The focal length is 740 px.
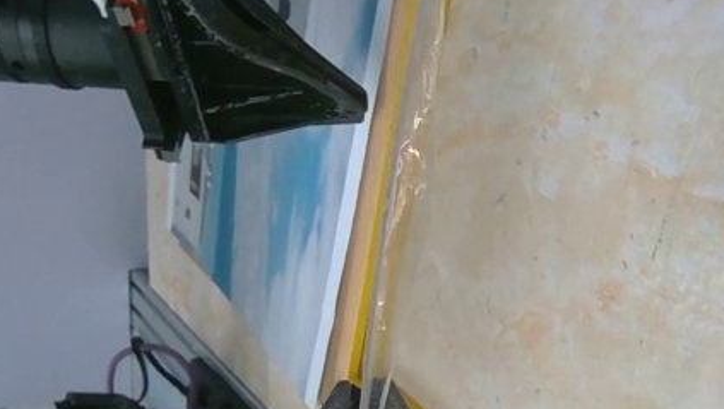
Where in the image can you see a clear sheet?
[397,183]

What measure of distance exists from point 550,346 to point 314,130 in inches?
8.63

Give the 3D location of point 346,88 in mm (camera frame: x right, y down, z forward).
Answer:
(-7, -56, 374)

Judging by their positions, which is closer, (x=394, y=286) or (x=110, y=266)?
(x=394, y=286)

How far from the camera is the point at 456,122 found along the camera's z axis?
36.5 cm

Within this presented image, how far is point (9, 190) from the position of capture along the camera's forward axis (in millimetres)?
773

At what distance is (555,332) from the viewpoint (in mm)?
319

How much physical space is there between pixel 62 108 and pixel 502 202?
1.913 feet

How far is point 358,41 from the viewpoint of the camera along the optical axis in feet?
1.407

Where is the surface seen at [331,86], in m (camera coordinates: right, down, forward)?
(-0.014, -0.056, 0.369)

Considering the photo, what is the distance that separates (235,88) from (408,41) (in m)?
0.093

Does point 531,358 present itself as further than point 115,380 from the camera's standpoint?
No

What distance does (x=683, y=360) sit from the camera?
0.871 ft

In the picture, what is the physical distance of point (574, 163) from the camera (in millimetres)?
305

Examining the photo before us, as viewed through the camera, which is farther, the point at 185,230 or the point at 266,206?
the point at 185,230

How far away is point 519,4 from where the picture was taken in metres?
0.326

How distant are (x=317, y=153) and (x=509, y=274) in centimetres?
17.7

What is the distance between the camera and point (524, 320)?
33.4 centimetres
